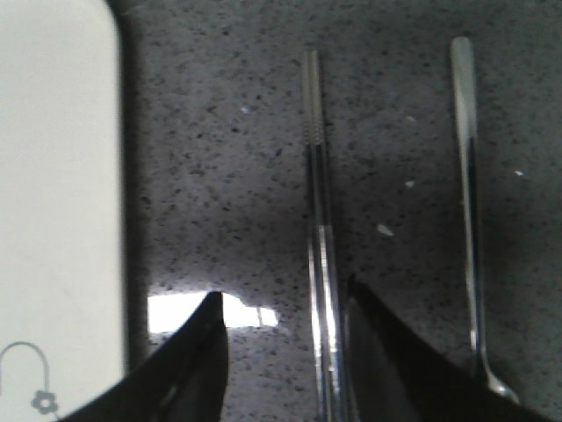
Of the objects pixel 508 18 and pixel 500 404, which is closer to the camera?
pixel 500 404

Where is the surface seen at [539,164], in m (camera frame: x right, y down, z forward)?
(0.111, -0.015, 0.185)

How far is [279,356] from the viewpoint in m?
0.190

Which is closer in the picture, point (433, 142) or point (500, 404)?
point (500, 404)

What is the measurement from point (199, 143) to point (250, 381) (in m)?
0.107

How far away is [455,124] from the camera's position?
0.610ft

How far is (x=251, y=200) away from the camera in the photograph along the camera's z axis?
0.623 feet

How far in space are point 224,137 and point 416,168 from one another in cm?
8.4

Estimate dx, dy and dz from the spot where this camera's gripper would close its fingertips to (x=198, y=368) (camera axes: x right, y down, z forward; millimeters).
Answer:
(-18, 0, -33)

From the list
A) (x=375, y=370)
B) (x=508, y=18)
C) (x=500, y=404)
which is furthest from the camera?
(x=508, y=18)

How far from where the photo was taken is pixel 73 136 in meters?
0.191

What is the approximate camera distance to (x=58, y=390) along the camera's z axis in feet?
0.634

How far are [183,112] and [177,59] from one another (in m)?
0.023

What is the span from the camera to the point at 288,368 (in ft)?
0.624

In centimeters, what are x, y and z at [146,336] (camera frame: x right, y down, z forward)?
(-5.8, 6.0, 19.3)

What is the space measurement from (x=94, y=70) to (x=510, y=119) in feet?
0.589

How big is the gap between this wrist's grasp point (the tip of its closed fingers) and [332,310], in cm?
7.5

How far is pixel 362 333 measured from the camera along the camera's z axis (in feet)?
0.320

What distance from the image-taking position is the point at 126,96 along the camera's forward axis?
0.627 feet

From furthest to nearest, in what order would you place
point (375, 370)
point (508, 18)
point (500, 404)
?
point (508, 18) > point (375, 370) > point (500, 404)

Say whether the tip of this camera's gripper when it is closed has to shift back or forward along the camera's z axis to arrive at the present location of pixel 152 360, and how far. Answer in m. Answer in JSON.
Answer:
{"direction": "back", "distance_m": 0.036}

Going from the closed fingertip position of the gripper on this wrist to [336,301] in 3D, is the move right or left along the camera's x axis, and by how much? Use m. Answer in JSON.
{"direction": "right", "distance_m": 0.022}

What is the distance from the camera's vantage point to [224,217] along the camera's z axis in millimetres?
190

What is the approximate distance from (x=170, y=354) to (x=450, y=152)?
14.9 cm

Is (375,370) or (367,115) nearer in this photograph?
(375,370)

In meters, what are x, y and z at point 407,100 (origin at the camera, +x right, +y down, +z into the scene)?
(0.056, -0.043, 0.187)
